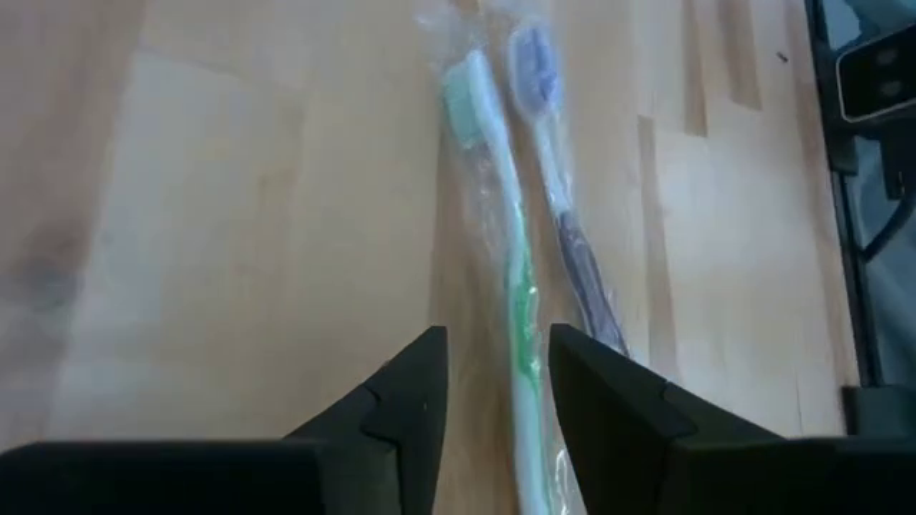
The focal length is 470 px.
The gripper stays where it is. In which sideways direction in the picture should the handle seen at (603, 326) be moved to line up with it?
left
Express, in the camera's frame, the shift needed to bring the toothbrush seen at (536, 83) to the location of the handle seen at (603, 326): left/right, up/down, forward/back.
2.4 cm right / 8.7 cm down / 0.1 cm back
